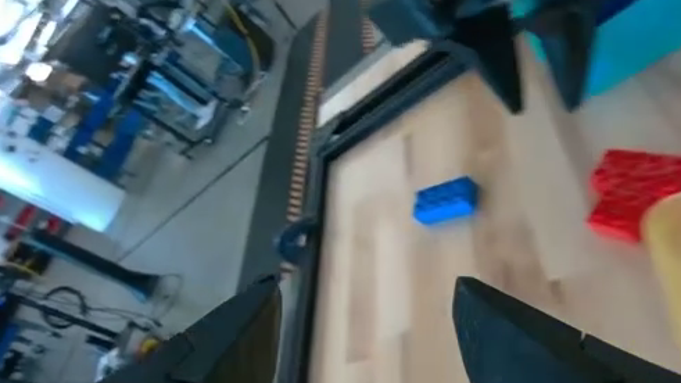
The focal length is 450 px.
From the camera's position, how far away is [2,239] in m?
4.382

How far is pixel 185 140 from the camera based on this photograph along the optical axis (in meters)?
4.359

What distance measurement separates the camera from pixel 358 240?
21.67 inches

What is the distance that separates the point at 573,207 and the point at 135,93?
4297 mm

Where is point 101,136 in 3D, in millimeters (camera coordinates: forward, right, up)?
(4884, -2627, 601)

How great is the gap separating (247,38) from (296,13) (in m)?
0.544

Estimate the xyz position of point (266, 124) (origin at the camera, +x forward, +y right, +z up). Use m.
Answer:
(3.533, -0.578, 0.522)

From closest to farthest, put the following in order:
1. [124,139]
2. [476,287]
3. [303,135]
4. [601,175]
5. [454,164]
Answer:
[476,287] < [601,175] < [454,164] < [303,135] < [124,139]

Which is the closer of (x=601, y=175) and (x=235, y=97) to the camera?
(x=601, y=175)

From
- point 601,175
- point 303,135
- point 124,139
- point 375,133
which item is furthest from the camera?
point 124,139

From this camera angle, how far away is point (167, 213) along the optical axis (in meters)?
4.196

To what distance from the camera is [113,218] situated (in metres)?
4.910

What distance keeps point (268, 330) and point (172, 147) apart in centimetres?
492.0

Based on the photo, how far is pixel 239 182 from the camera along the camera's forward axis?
3306 mm

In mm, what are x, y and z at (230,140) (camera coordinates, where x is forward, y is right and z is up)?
(3980, -972, 444)

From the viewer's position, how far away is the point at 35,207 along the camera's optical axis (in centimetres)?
462.6

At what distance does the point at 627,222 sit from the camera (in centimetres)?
31.1

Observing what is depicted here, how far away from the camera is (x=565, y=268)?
344 millimetres

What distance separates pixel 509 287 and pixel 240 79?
420.2cm

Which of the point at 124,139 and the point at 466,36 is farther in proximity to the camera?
the point at 124,139

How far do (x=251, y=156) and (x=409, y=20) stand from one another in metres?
3.221

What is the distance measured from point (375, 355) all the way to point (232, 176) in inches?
124.48

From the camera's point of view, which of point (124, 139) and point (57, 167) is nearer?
point (57, 167)
